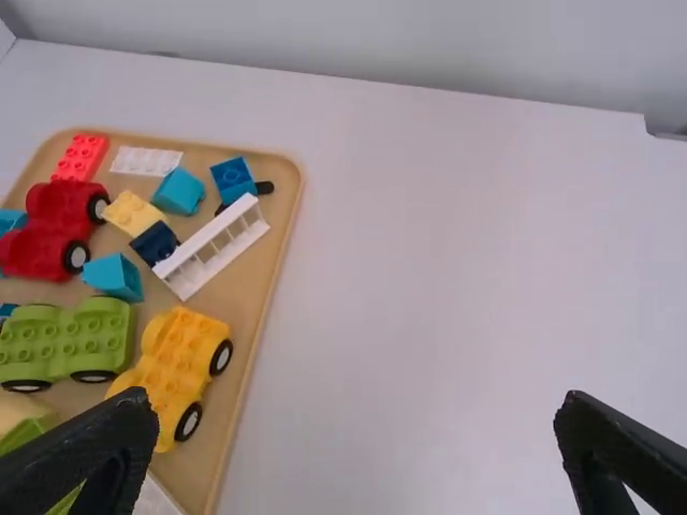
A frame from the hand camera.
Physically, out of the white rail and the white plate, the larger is the white rail.
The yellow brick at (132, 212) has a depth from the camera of 36 centimetres.
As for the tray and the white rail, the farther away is the tray.
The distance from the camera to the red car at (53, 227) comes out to 36 centimetres.
